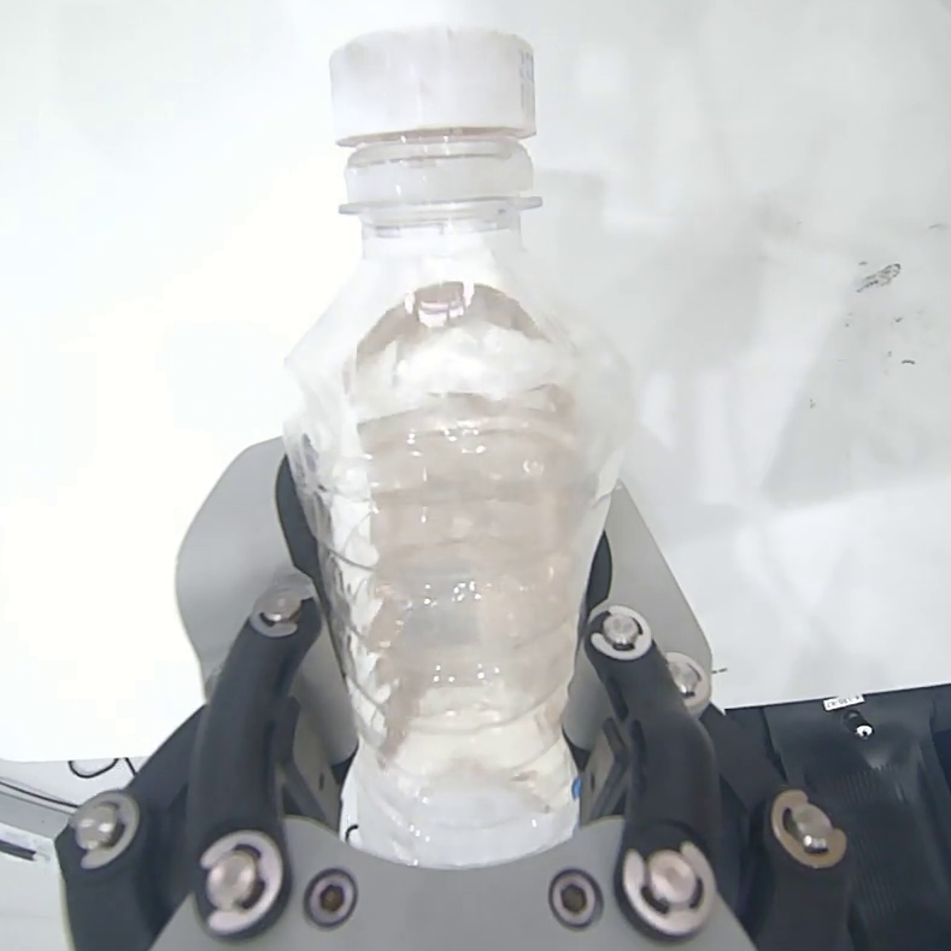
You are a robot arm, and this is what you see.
Q: How much length does the white cap near (x=420, y=77) have?
A: approx. 32 mm
Q: Depth to the white cap near (x=420, y=77), please.
A: approx. 82 mm
Q: How much jaw opening does the white cap near (x=420, y=77) require?
A: approx. 14 mm
